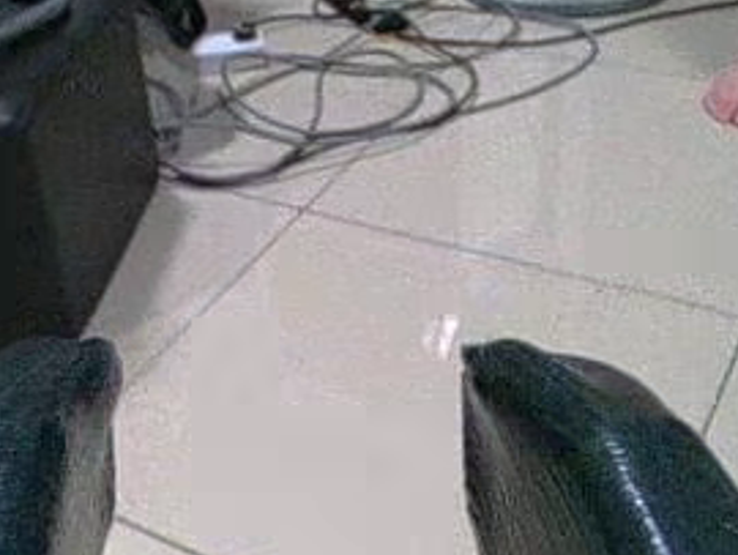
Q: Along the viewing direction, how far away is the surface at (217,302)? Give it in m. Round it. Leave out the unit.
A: 1.20
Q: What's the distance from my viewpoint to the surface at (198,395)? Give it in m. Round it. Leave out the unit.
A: 1.08
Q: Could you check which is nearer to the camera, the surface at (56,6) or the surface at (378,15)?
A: surface at (56,6)
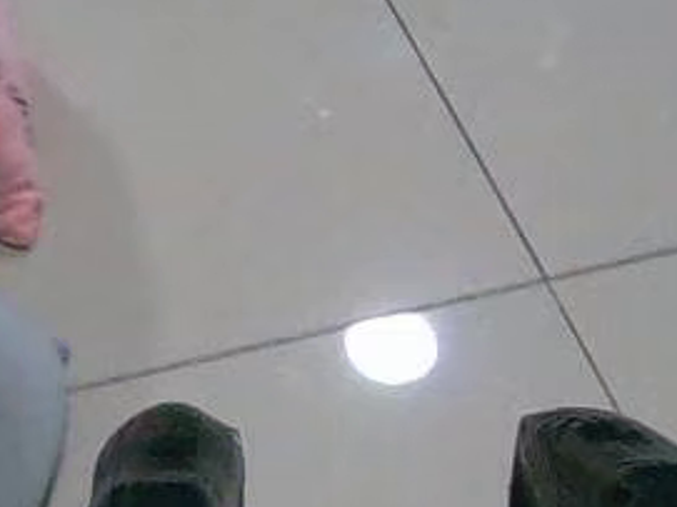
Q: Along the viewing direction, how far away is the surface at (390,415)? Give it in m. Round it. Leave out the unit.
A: 0.65
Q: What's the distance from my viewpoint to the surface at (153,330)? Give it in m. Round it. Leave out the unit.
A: 0.67
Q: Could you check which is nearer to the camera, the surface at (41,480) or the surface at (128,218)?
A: surface at (41,480)
